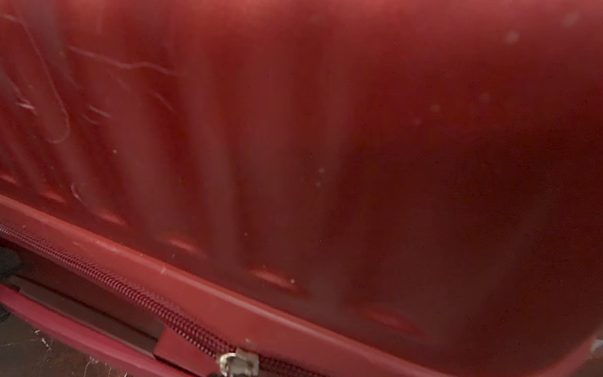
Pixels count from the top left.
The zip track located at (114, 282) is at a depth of 0.109 m.
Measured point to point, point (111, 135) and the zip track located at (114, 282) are 0.061 m apart.
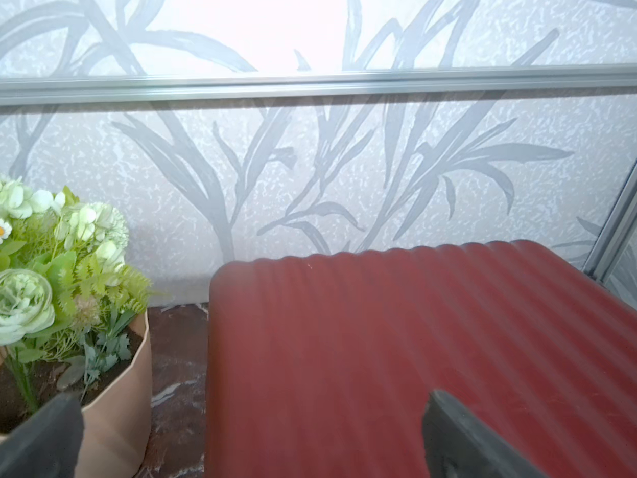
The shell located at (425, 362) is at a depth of 0.293 m.
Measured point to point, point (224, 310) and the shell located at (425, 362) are 0.169 m apart.
